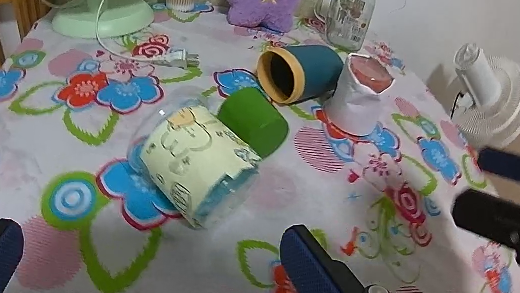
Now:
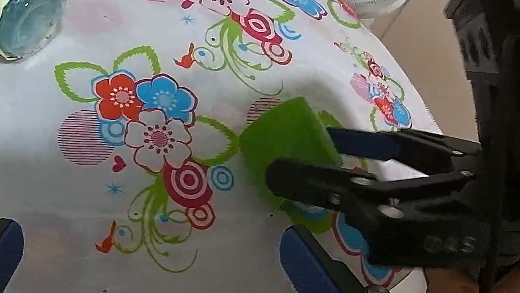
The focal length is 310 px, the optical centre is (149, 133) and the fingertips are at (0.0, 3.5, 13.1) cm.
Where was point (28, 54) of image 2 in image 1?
[212, 223]
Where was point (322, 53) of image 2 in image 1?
[454, 229]
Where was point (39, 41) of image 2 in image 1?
[223, 210]
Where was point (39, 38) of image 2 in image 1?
[223, 207]
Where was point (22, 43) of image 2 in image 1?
[212, 216]
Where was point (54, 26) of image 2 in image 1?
[237, 195]
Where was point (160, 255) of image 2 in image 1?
out of view
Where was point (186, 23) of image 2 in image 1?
[351, 203]
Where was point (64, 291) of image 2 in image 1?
out of view
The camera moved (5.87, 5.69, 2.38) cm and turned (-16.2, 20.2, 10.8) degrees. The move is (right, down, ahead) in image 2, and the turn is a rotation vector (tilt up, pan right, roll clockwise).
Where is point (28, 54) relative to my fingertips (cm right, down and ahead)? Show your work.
Match in image 1: (212, 223)
Lens distortion: too large to triangulate
Estimated depth ≈ 21.0 cm
Right of the camera ≈ -8.8 cm
Down from the camera ≈ -5.8 cm
Offset = (right, down, depth) - fingertips = (-8.8, -5.8, 21.0) - (0.0, 3.5, 13.1) = (-8.8, -9.3, 7.9) cm
Would the fingertips close on that exact spot? no
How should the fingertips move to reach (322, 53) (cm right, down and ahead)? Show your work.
Match in image 1: (454, 229)
Lens distortion: too large to triangulate
Estimated depth ≈ 27.5 cm
Right of the camera ≈ 17.8 cm
Down from the camera ≈ -8.2 cm
Offset = (right, down, depth) - fingertips = (17.8, -8.2, 27.5) - (0.0, 3.5, 13.1) = (17.8, -11.7, 14.4) cm
Would the fingertips close on that exact spot? no
